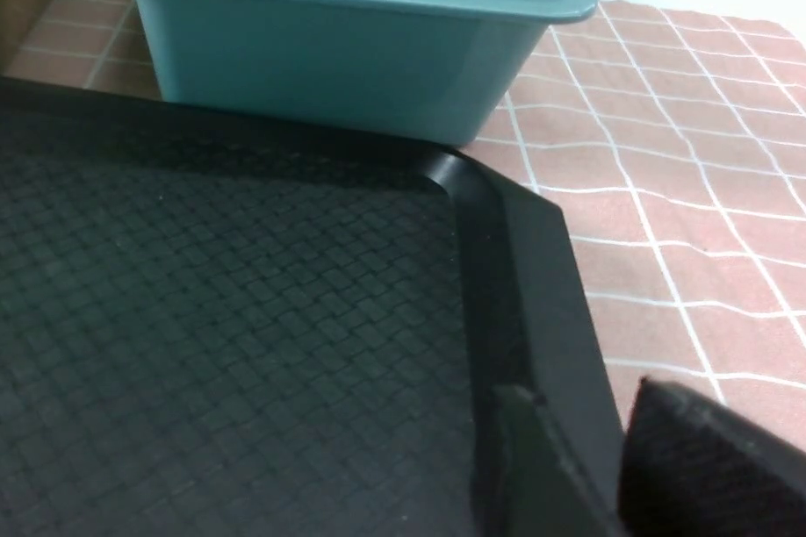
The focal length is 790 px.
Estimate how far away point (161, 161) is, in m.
0.376
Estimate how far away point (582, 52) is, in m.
0.548
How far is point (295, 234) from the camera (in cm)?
34.3
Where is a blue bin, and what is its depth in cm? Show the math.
Pixel: (333, 53)
Opposite edges: (143, 26), (548, 26)
Span in the image = 548 − 143 = 405 px
True span ≈ 18.5 cm
Depth = focal length × true span / span in the image = 790 × 18.5 / 405 = 36.1 cm
